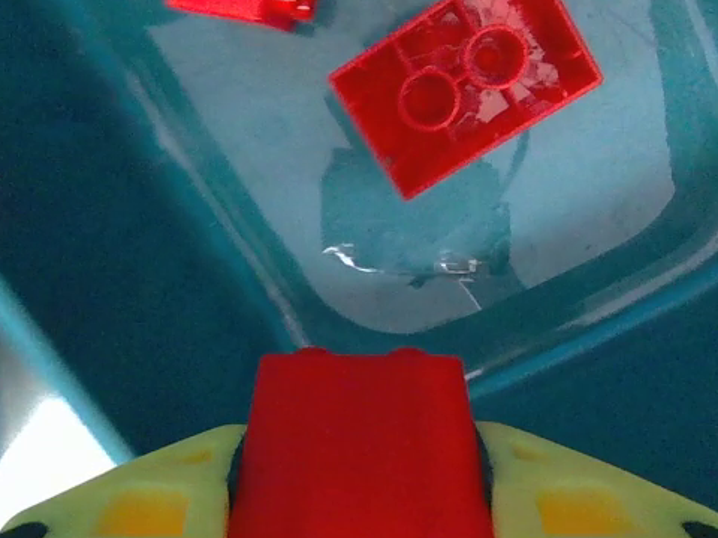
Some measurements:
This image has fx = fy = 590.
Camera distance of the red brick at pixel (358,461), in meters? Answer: 0.072 m.
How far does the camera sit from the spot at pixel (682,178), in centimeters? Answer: Close to 14.3 cm.
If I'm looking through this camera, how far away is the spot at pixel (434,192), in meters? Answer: The spot at pixel (434,192) sits about 0.154 m away.
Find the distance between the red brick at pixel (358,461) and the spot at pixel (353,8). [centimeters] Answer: Somewhere around 11.0 cm.
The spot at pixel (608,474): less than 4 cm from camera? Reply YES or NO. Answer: NO
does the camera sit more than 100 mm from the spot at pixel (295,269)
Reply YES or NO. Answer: YES
